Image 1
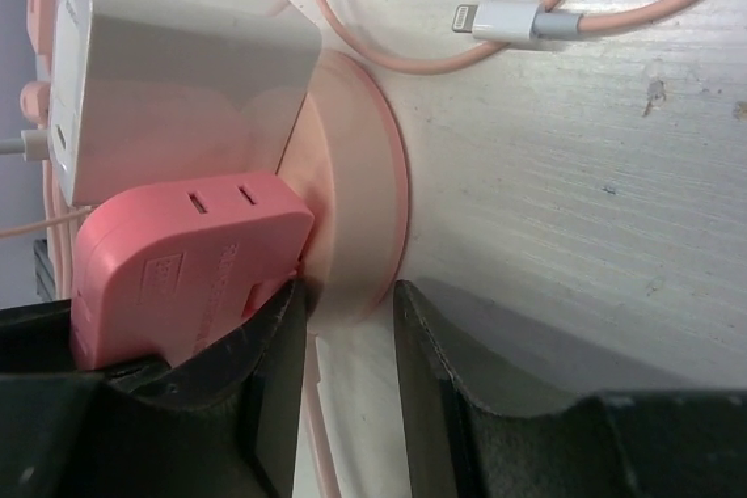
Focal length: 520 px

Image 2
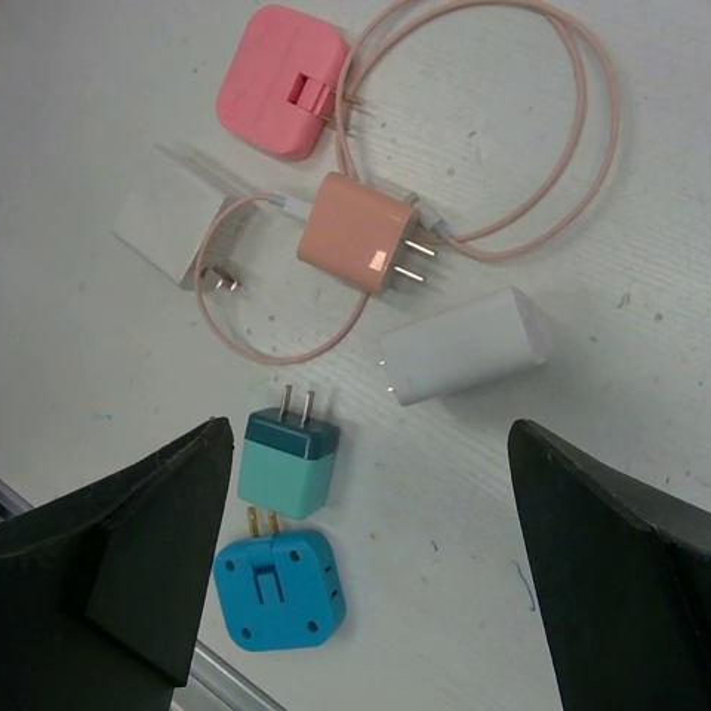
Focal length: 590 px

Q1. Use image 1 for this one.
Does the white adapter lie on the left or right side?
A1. left

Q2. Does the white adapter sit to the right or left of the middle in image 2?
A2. right

